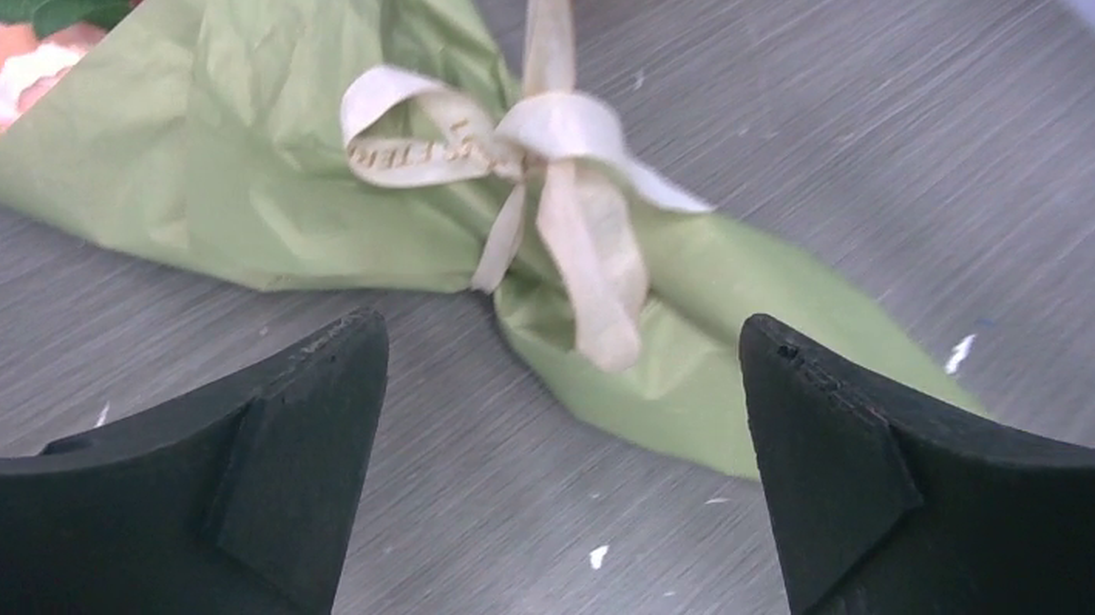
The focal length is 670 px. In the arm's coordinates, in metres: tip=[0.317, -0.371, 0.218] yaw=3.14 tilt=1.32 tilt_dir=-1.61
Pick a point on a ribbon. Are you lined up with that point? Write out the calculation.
Ribbon: pixel (556, 136)
Spot straight below the gripper: (509, 456)
Gap right in the image ≈ 0.004 m
Gap up in the image ≈ 0.081 m
Image right, in the arm's axes = (cos(yaw), sin(yaw)) = (cos(3.14), sin(3.14)) = (-1.000, 0.002)
Image up, in the arm's axes = (-sin(yaw), cos(yaw)) = (-0.002, -1.000)
Move = gap right · image right + gap up · image up = 0.004 · (-1.000, 0.002) + 0.081 · (-0.002, -1.000) = (-0.004, -0.081) m
New position = tip + move = (0.317, -0.371) + (-0.004, -0.081) = (0.313, -0.452) m
Length of the move = √((-0.004)² + (-0.081)²) = 0.081 m
Lined up (within 0.02 m)? 0.081 ≥ 0.02, so no
